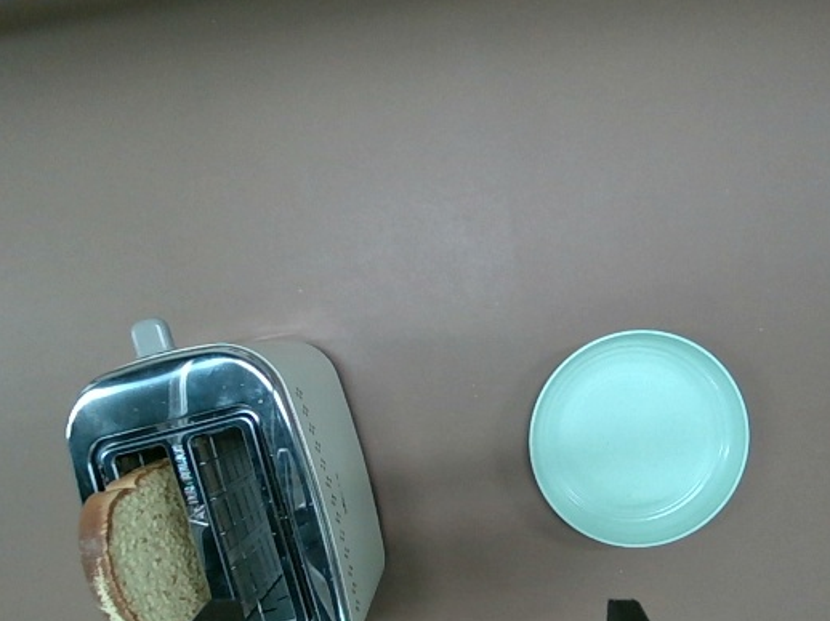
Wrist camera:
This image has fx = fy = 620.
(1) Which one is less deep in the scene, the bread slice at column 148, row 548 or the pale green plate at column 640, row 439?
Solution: bread slice
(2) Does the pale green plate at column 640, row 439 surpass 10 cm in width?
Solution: yes
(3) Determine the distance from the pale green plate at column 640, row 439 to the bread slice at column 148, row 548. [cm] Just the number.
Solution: 41.0
